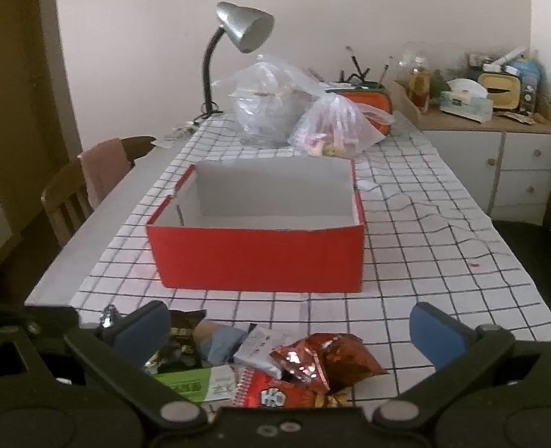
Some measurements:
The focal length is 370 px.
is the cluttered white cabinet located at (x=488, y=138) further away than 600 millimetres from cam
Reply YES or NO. YES
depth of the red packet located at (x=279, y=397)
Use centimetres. About 31.6 centimetres
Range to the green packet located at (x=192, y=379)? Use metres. About 0.357 metres
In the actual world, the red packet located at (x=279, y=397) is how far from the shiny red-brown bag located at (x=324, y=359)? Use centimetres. About 5.5 centimetres
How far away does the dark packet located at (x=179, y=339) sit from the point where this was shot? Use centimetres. About 38.3 centimetres
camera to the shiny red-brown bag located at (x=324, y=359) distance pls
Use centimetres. About 33.2 centimetres
